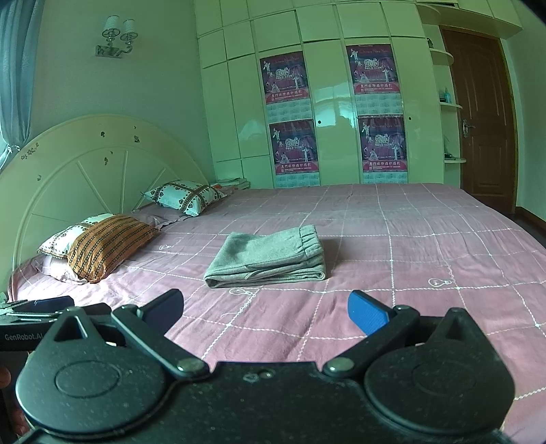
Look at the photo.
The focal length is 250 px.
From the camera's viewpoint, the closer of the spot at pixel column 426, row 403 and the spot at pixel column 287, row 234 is the spot at pixel column 426, row 403.
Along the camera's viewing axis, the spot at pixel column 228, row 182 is 2200 mm out.
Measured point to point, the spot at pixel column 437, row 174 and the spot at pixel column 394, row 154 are 394 mm apart.
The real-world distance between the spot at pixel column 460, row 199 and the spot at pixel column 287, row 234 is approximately 804 mm.
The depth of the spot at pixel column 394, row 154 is 1770 mm.
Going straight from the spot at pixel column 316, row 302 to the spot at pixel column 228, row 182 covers 1898 mm.
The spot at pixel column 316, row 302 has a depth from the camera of 456 mm.
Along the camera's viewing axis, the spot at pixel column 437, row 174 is 1695 mm out.
